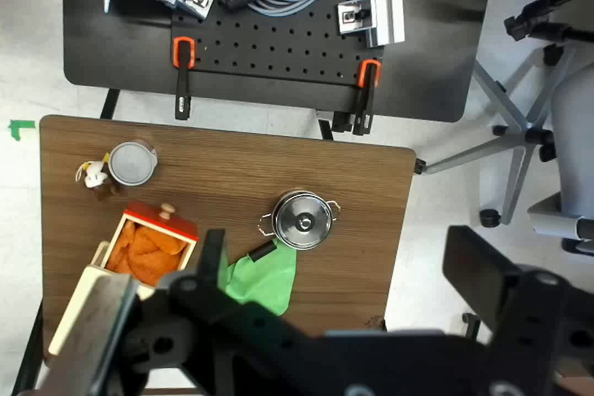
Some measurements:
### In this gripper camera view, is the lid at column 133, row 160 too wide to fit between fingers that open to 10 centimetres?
no

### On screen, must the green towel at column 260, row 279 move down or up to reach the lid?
up

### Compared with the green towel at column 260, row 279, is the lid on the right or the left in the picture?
left

